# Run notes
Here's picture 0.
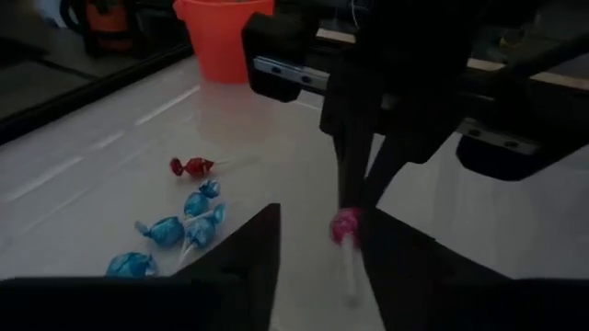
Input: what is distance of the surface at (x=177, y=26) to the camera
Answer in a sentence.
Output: The surface at (x=177, y=26) sits about 82.2 inches away.
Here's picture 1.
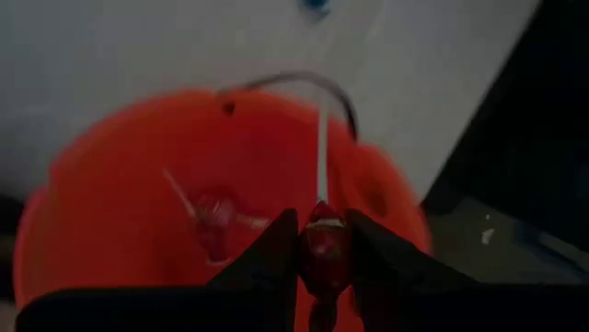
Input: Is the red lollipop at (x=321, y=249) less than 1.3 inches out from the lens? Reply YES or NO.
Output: NO
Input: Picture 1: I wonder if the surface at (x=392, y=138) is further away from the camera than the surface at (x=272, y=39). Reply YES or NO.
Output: YES
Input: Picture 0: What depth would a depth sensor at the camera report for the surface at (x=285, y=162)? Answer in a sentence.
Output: The camera is 13.1 inches from the surface at (x=285, y=162).
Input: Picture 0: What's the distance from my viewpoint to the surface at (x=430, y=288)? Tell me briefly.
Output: 2.4 inches.
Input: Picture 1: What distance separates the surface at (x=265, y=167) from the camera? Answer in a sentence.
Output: I'd say 9.3 inches.
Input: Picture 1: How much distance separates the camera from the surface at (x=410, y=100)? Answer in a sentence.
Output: It's 10.8 inches away.
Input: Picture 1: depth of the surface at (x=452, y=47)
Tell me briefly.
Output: 10.6 inches, roughly.
